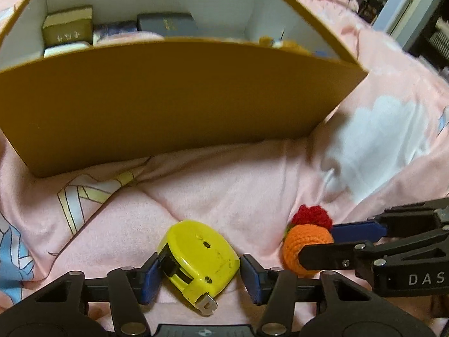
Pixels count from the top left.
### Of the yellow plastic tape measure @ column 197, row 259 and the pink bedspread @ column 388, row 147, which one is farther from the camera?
The pink bedspread.

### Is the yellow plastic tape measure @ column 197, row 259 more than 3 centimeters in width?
Yes.

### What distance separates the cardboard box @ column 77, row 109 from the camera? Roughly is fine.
13 centimeters.

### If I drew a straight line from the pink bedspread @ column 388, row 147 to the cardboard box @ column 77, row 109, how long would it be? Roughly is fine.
28 centimeters.

